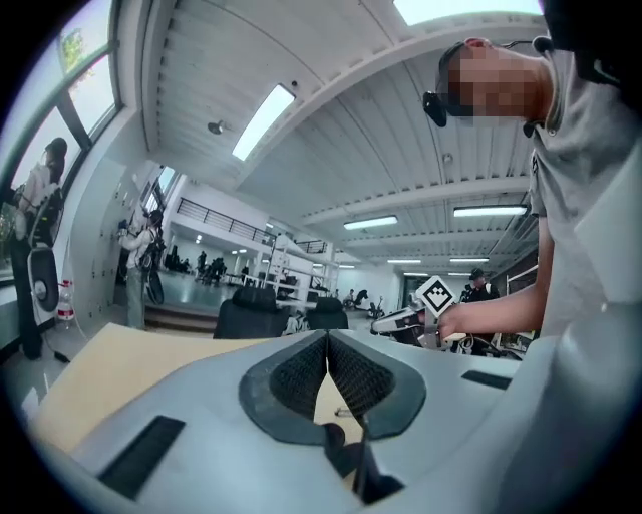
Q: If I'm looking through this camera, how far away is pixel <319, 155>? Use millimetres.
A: 1872 mm
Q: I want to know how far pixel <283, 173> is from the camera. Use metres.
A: 2.345 m
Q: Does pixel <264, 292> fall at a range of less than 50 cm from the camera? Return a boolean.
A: false
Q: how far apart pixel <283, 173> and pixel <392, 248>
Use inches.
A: 134.5 in
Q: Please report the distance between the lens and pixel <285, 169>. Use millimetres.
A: 2239 mm
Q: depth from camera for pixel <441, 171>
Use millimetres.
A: 1579 mm
